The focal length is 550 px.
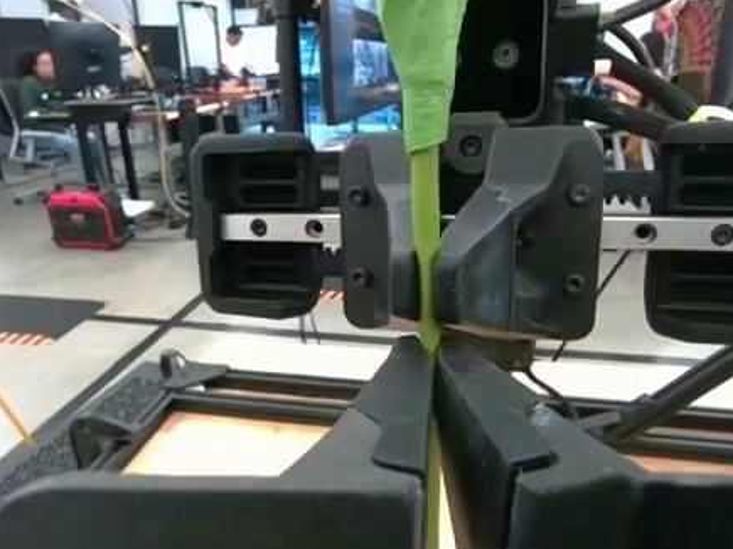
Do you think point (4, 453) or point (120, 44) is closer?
point (4, 453)

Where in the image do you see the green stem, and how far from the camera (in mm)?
(425, 221), 98 mm

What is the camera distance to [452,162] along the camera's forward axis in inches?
6.69

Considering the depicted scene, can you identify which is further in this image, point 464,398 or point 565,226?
point 565,226

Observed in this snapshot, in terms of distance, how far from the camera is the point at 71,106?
12.373 feet

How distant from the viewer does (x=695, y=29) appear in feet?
13.884

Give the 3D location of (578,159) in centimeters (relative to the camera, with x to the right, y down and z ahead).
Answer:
(5.5, -3.0, 14.0)

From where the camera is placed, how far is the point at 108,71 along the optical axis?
4.039 metres

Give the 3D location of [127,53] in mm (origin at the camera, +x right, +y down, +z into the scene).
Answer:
(-1910, -1770, 4378)

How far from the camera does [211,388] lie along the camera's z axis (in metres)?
0.674

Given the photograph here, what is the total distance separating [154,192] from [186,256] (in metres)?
1.136

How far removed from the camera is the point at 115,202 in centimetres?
390.1

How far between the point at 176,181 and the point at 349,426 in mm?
4794

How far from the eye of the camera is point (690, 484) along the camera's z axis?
35 mm

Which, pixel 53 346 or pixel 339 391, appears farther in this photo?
pixel 53 346

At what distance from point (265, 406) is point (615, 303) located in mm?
2690

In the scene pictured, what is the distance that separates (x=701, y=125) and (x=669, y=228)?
0.028m

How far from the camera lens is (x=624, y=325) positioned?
2.643m
